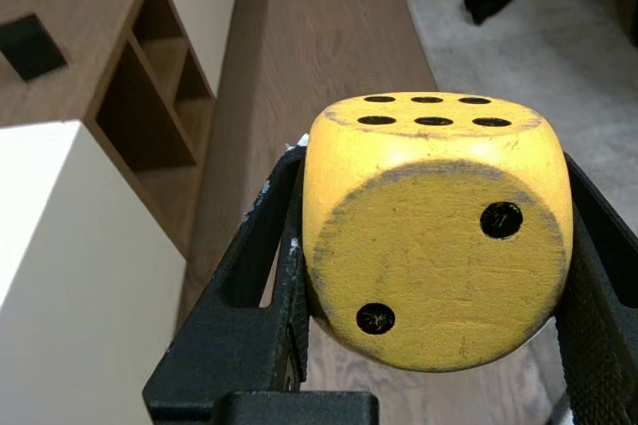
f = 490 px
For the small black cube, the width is 47 mm.
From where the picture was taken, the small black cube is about 511 mm away.
